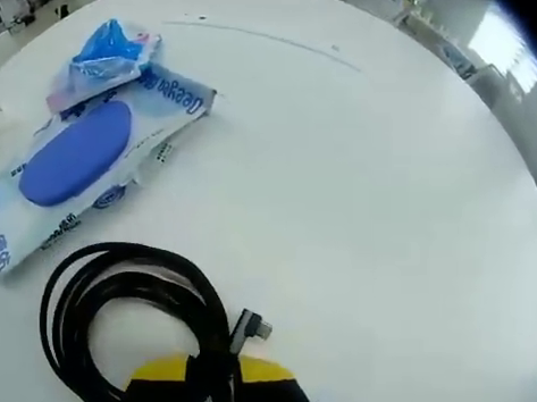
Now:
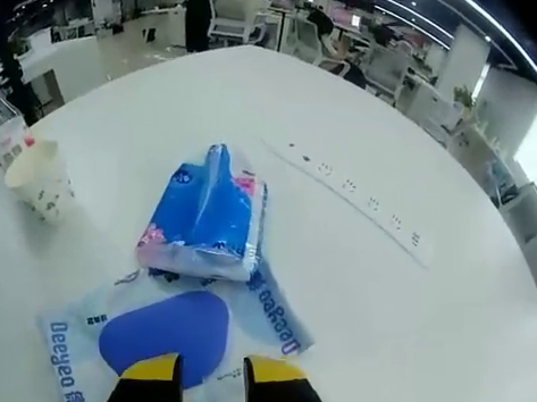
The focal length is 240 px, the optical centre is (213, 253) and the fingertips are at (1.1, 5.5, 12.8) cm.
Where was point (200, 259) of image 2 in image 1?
[94, 75]
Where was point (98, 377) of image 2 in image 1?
[21, 217]
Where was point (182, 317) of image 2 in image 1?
[88, 129]
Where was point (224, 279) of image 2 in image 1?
[120, 85]
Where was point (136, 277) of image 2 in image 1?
[50, 123]
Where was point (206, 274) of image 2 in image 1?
[103, 88]
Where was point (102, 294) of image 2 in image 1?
[24, 149]
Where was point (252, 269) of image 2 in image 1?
[142, 65]
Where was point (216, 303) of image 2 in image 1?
[117, 106]
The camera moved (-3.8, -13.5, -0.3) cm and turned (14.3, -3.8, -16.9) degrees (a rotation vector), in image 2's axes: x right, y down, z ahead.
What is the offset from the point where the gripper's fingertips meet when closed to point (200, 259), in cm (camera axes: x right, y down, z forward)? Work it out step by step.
Same point in image 1: (94, 75)
Lens distortion: too large to triangulate
Estimated depth: about 18.3 cm
Right of the camera = (x - centre x) * depth / focal length = (200 - 213) * 18.3 / 240 = -1.0 cm
Down from the camera = (y - centre y) * depth / focal length = (259 - 253) * 18.3 / 240 = 0.5 cm
From the fingertips = (right, down, depth) - fingertips = (-1.0, 0.5, 18.3) - (1.1, 5.5, 12.8) = (-2.1, -5.0, 5.5) cm
Between the fingers? no
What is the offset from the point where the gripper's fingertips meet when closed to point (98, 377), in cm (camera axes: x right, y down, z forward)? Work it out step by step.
Same point in image 1: (21, 217)
Lens distortion: too large to triangulate
Estimated depth: about 16.0 cm
Right of the camera: about -9.3 cm
Down from the camera: about 10.1 cm
From the fingertips = (right, down, depth) - fingertips = (-9.3, 10.1, 16.0) - (1.1, 5.5, 12.8) = (-10.4, 4.6, 3.2) cm
Between the fingers? no
